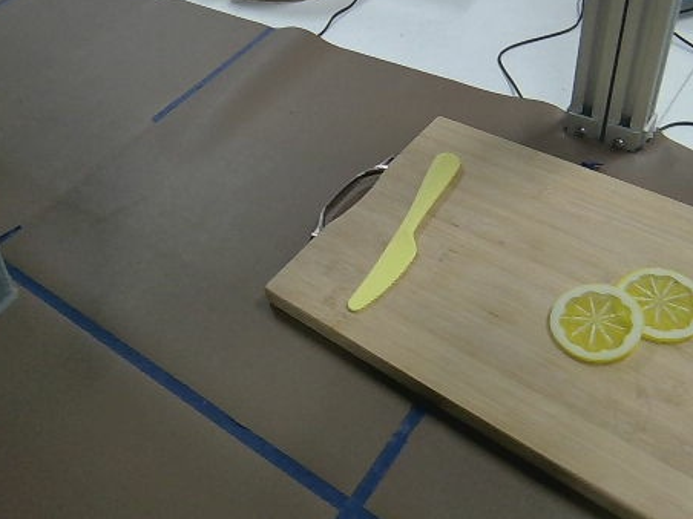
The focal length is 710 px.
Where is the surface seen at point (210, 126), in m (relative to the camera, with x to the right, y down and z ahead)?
(-0.134, -0.132, 0.692)

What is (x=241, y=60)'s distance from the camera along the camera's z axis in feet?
2.51

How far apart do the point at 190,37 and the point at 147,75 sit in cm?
8.0

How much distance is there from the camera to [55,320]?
1.811ft

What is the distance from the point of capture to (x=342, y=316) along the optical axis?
502 mm

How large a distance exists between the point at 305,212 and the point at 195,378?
173 mm

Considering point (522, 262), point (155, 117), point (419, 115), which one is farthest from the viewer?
point (155, 117)

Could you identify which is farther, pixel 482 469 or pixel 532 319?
pixel 532 319

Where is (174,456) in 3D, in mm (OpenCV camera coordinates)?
(-112, 128, 464)

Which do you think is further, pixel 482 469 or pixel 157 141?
pixel 157 141

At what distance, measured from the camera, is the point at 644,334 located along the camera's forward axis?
0.46 m

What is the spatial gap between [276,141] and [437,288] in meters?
0.24

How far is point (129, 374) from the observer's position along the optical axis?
51.0 centimetres

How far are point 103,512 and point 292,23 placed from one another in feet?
2.43

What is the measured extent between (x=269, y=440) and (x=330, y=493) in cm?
5.5

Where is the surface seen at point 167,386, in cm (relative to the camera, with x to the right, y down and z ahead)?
(-12.5, 8.9, 50.0)

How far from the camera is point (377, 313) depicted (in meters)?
0.50

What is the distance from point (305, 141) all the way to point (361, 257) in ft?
0.57

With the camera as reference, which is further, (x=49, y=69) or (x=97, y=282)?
(x=49, y=69)

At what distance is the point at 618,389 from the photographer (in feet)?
1.45

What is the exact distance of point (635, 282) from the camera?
488 mm

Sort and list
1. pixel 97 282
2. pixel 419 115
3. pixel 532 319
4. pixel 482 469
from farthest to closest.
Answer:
pixel 419 115, pixel 97 282, pixel 532 319, pixel 482 469

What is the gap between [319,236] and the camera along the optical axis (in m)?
0.56
